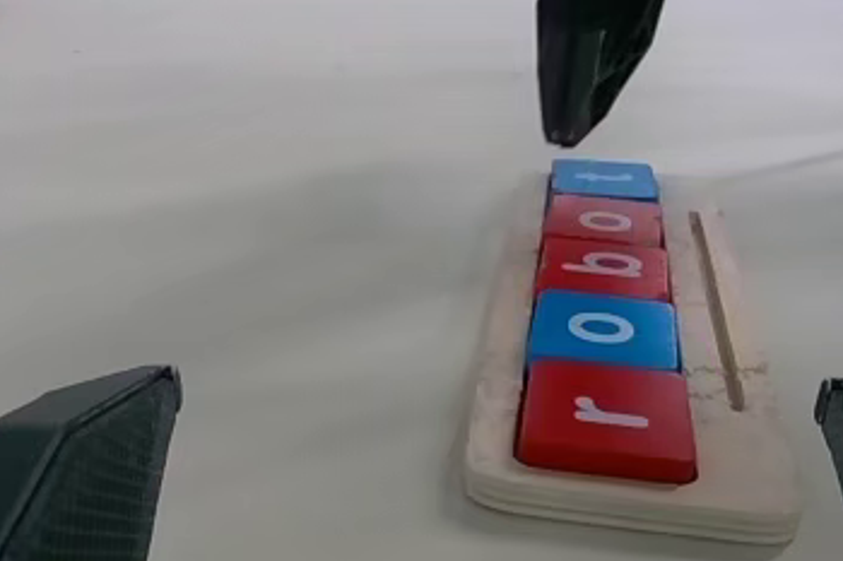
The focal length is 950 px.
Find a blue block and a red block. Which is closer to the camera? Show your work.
Blue block: at (584, 328), depth: about 20.8 cm
Red block: at (593, 420), depth: about 17.8 cm
Depths: 17.8 < 20.8
Closer: red block
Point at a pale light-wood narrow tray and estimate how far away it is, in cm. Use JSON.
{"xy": [743, 499], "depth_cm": 16.8}
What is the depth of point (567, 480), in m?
0.172
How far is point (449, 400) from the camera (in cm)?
21.5
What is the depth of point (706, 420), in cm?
18.9
